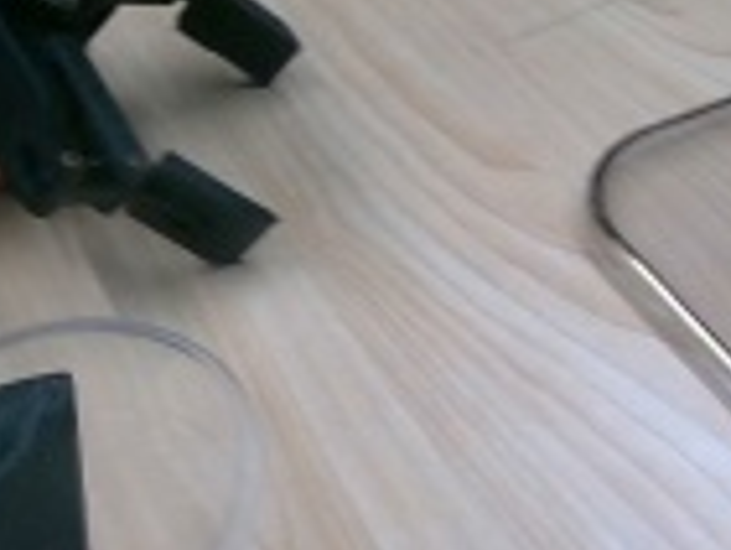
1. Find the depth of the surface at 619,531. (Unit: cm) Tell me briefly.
The camera sees the surface at 619,531 at a depth of 26.8 cm.
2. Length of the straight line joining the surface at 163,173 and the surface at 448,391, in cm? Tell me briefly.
The distance from the surface at 163,173 to the surface at 448,391 is 10.0 cm.
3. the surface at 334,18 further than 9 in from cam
Yes.
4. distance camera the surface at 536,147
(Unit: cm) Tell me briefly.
From the viewpoint of this photo, the surface at 536,147 is 37.7 cm away.
